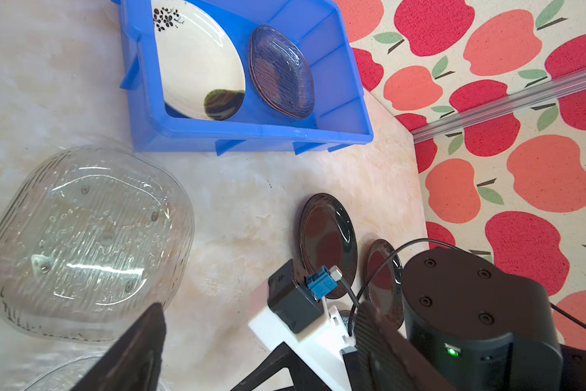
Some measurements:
Q: Gust hitting the white plate @ (x=198, y=55) on its outward-facing side: would it move left or right in the photo?
A: right
Q: Where would the white plate @ (x=198, y=55) land, top or bottom, once the image is given a quarter-turn clockwise?
A: top
